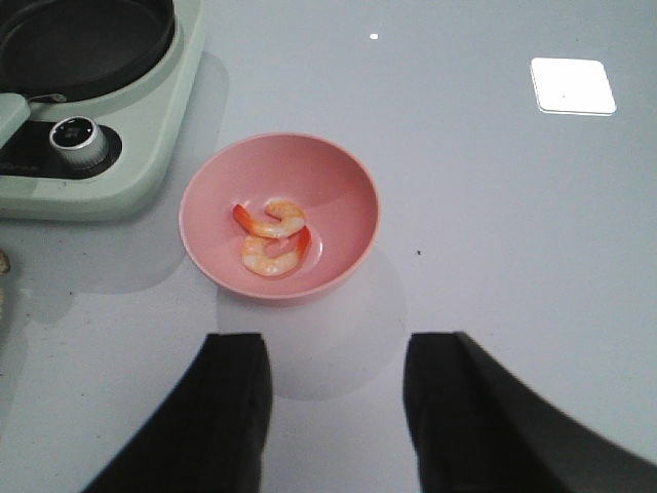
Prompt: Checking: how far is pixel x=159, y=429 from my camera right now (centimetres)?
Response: 8.2 cm

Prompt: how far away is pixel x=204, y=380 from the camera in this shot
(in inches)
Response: 3.7 in

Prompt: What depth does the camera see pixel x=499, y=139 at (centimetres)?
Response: 45.2 cm

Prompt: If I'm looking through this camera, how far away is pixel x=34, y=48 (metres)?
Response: 0.425 m

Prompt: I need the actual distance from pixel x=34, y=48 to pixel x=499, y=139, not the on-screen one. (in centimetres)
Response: 40.4 cm

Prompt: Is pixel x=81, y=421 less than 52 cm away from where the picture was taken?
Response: yes

